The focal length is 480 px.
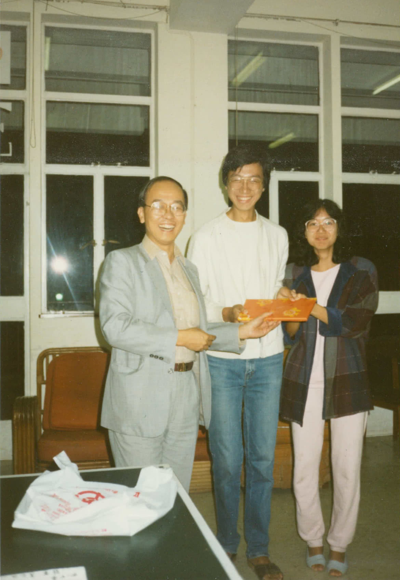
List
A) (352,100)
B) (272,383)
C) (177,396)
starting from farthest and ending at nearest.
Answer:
(352,100) → (272,383) → (177,396)

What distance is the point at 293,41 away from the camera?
15.7 feet

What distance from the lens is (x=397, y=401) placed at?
4016mm

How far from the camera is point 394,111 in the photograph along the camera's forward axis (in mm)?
5062

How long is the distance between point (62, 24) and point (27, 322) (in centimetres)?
268

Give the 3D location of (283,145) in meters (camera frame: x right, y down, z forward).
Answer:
(0.85, -1.47, 4.89)

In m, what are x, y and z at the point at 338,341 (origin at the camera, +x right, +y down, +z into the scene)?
(0.64, 0.24, 2.23)

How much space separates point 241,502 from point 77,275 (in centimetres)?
237

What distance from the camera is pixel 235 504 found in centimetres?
227

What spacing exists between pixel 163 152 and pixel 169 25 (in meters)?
1.10

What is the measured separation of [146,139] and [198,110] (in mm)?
566

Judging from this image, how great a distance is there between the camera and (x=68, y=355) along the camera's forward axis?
12.1ft

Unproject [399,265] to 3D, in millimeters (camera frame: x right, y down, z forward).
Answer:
(2051, -257, 4945)

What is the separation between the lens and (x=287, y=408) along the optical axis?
7.45 feet

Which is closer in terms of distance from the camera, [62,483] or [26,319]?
[62,483]

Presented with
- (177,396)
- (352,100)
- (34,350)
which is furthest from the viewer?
(352,100)

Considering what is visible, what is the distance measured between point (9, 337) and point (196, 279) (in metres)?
2.81

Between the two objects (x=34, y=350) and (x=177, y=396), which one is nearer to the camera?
(x=177, y=396)

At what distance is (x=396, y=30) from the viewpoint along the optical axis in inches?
188

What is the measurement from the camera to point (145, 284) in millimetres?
1797

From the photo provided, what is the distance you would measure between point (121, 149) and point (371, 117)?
8.53 feet

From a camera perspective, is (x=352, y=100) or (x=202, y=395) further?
(x=352, y=100)

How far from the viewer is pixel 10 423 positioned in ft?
13.5
